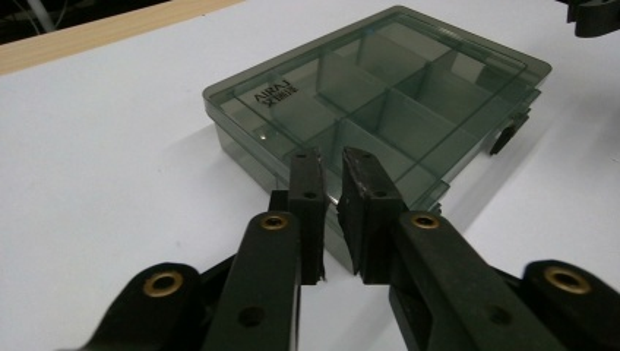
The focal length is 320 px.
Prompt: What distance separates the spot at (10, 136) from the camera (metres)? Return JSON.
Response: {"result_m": 0.217}

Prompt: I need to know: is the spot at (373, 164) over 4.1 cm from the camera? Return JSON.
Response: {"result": true}

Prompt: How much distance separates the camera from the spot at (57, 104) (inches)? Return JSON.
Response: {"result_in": 9.4}

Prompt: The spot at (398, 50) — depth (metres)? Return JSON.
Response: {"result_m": 0.243}

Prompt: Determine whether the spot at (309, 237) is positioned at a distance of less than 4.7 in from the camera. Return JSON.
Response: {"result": true}

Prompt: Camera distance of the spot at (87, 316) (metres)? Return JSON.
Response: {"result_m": 0.149}

